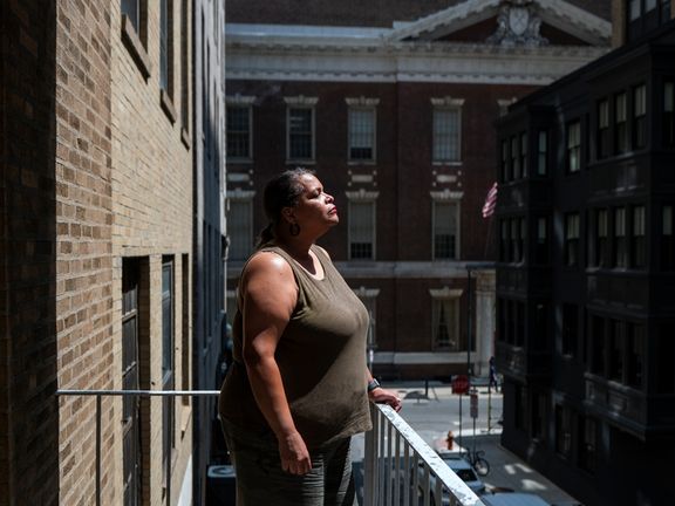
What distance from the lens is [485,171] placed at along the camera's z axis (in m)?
37.8

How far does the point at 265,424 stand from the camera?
290 centimetres

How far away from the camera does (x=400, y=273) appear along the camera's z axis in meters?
37.1

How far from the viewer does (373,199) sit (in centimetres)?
3740

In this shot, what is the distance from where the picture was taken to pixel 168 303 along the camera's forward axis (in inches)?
330

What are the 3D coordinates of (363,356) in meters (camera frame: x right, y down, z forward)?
(0.11, 0.45, 3.08)

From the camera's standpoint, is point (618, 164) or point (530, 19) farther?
point (530, 19)

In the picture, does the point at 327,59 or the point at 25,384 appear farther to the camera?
the point at 327,59

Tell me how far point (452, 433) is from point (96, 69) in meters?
26.1

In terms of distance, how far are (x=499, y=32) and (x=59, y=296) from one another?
37502mm

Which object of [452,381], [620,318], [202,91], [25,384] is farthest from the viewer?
[452,381]

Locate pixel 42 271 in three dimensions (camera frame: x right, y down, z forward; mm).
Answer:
(-1325, 82, 3118)

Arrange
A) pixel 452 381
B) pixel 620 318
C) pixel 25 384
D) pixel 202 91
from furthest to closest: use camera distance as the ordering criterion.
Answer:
1. pixel 452 381
2. pixel 620 318
3. pixel 202 91
4. pixel 25 384

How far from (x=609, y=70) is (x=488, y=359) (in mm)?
19818

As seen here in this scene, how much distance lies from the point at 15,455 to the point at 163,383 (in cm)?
508

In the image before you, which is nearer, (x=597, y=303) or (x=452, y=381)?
(x=597, y=303)

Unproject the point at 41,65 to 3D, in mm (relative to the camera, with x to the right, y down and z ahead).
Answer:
(-1343, -854, 3148)

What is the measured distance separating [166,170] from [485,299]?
31.4 m

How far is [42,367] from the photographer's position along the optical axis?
3.13 meters

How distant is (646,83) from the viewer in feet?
61.9

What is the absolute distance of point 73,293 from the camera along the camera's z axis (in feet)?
11.7

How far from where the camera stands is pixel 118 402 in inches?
183

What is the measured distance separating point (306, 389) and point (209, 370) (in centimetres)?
1297
